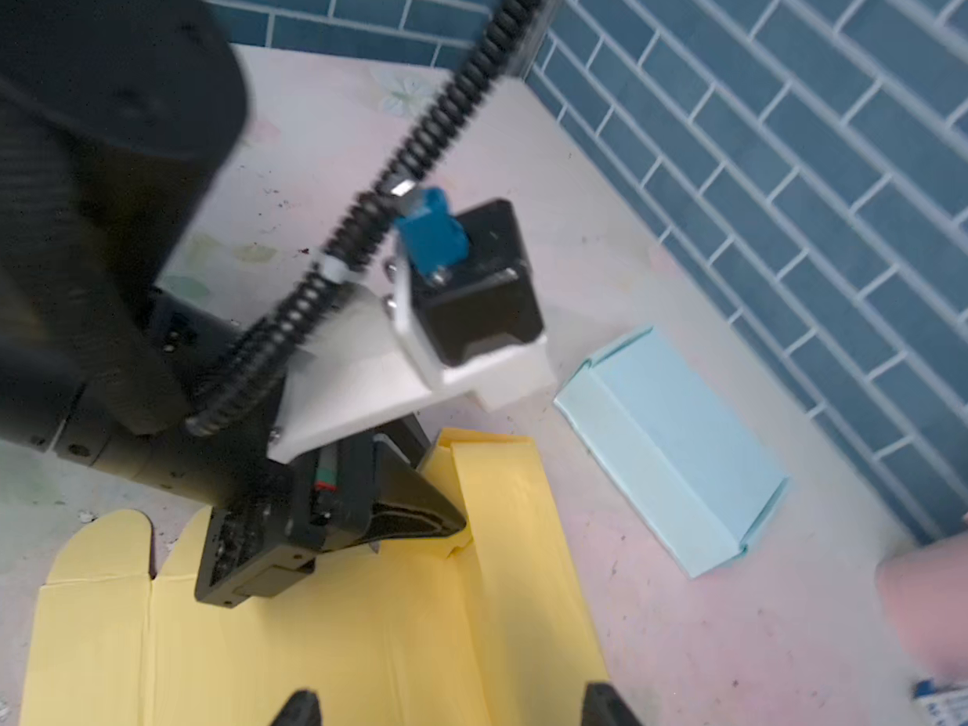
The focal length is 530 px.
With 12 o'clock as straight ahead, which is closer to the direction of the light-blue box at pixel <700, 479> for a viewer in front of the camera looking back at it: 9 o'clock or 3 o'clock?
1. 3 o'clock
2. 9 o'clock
2.

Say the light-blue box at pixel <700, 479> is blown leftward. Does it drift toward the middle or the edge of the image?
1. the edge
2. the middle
2.

